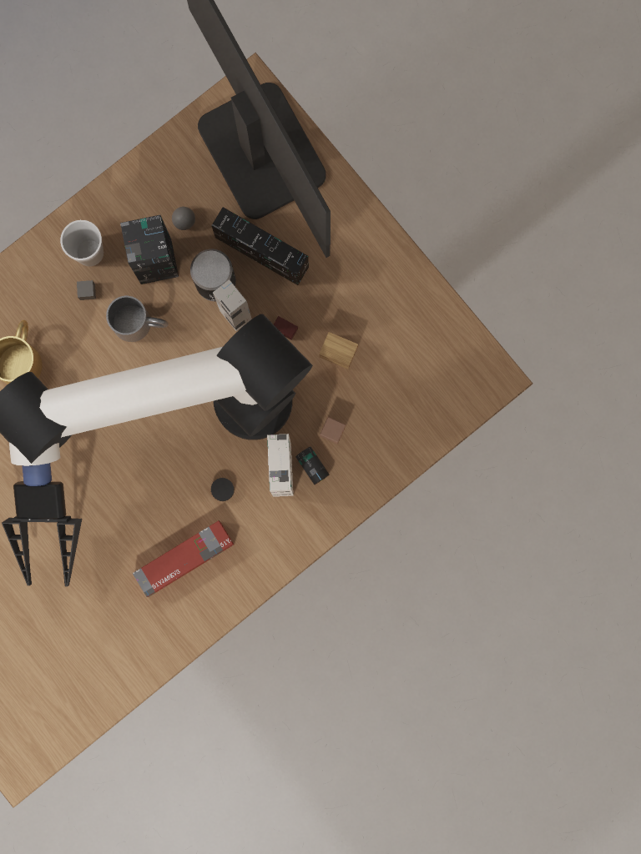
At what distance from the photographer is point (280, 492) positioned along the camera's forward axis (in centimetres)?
264.4

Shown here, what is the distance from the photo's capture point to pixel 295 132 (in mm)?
2811

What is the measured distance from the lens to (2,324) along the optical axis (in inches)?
109.66

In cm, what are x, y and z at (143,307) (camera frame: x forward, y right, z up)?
(270.8, -31.3, 21.1)

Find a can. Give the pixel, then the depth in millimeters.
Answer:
[211, 272], 2682 millimeters

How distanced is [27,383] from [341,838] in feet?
4.80

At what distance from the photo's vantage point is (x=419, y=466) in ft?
9.04

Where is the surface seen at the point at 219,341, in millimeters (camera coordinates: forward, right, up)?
(2780, -182, 155)

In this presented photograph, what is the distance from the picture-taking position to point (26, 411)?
8.254ft

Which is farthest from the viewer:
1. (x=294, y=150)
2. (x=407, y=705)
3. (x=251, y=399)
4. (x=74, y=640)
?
(x=407, y=705)

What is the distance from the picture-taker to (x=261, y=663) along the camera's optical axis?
3.50 m

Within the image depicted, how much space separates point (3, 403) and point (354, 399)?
0.63 meters

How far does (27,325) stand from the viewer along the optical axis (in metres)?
2.74

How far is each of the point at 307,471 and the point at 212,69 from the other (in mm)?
1333

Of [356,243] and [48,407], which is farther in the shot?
[356,243]

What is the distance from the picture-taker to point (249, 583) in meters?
2.73

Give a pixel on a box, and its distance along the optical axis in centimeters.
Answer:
[232, 305], 260.8 centimeters

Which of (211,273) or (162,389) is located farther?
(211,273)

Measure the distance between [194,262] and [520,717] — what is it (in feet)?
4.64
